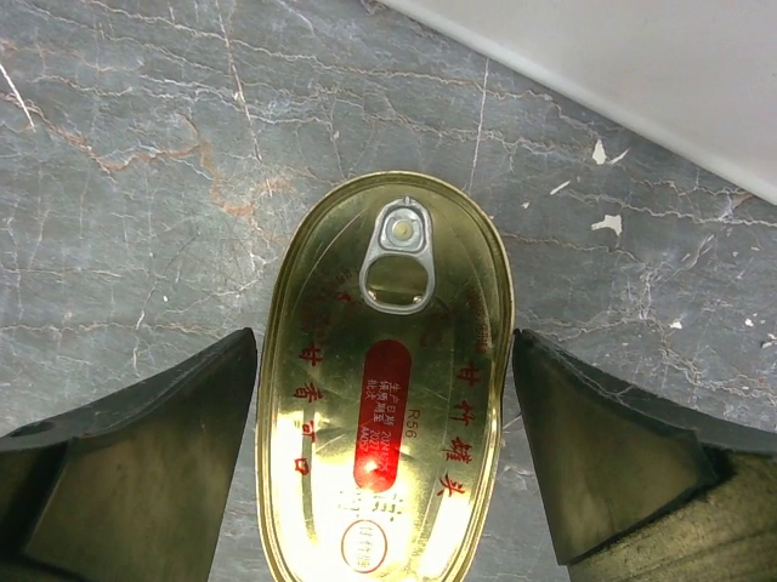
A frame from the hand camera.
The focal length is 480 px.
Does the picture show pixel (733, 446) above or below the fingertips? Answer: Below.
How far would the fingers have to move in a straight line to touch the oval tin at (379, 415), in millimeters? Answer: Around 25 millimeters.
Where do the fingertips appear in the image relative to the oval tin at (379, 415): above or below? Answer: Above.
